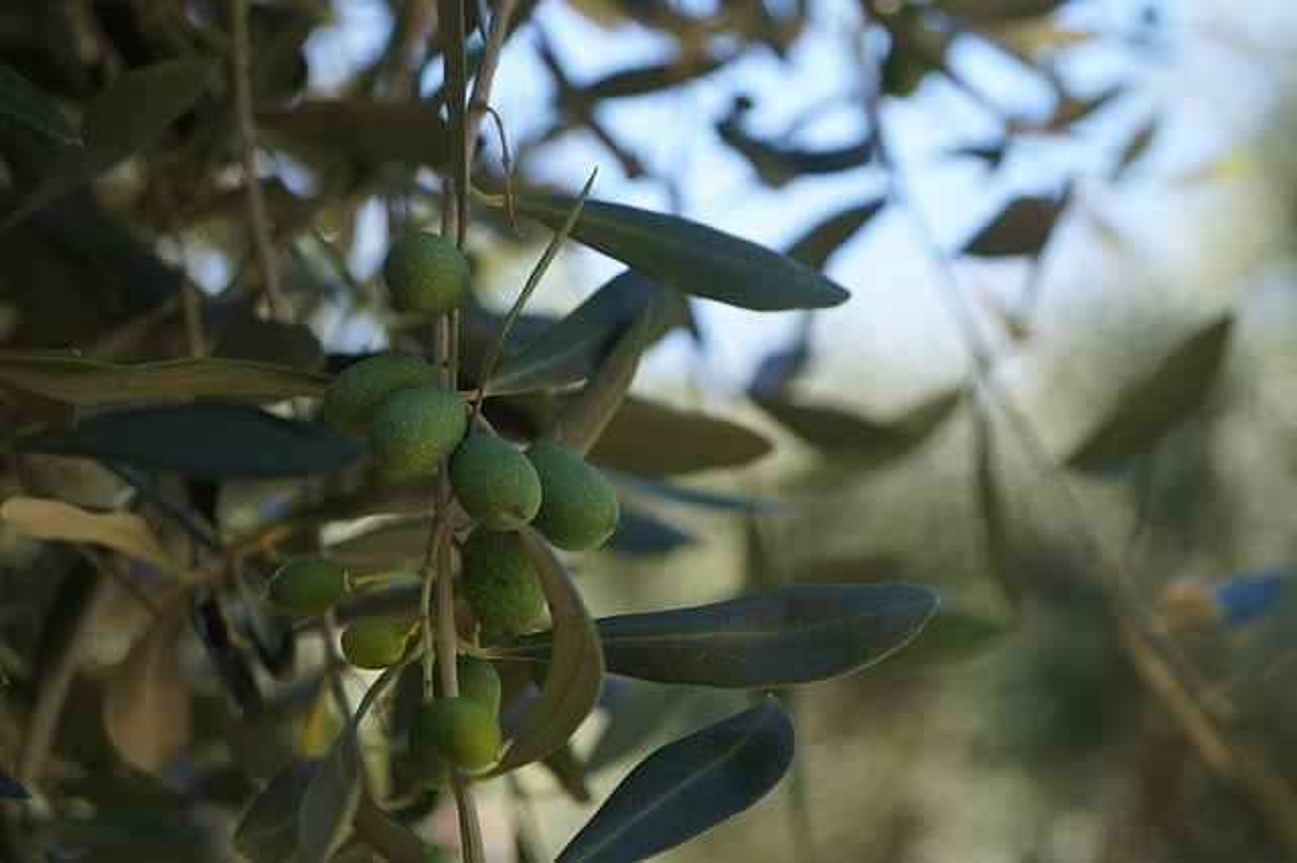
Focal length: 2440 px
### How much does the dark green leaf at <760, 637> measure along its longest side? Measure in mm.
Roughly 62 millimeters

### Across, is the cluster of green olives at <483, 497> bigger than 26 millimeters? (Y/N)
Y

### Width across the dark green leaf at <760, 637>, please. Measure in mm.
Roughly 13 millimeters

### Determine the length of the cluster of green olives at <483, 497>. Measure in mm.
Roughly 72 millimeters

